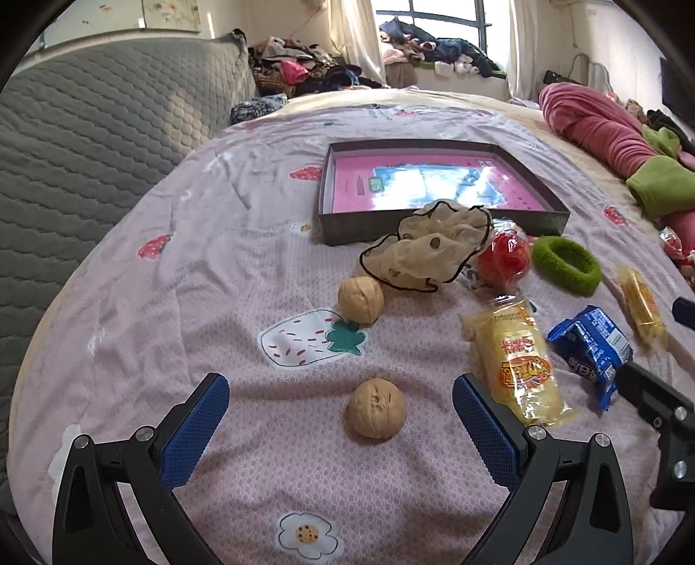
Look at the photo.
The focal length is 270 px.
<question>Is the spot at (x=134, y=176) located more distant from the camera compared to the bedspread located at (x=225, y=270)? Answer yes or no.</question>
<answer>yes</answer>
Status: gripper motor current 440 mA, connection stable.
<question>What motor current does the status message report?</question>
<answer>440 mA</answer>
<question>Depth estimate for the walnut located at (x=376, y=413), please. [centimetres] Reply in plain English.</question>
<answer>From the lens, the walnut located at (x=376, y=413) is about 13.0 cm away.</answer>
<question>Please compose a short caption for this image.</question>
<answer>A gripper hovers over walnuts, packaged snacks and other small items on a bed.</answer>
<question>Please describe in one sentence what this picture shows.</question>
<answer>A gripper with blue-padded fingers is positioned over a bed with a pale pink patterned cover, on which lie two walnuts, several wrapped snacks, a cream scrunchie, a fuzzy green ring and a shallow dark tray, with piles of clothes in the background.</answer>
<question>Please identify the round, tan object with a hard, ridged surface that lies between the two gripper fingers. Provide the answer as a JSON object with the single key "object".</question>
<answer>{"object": "walnut"}</answer>
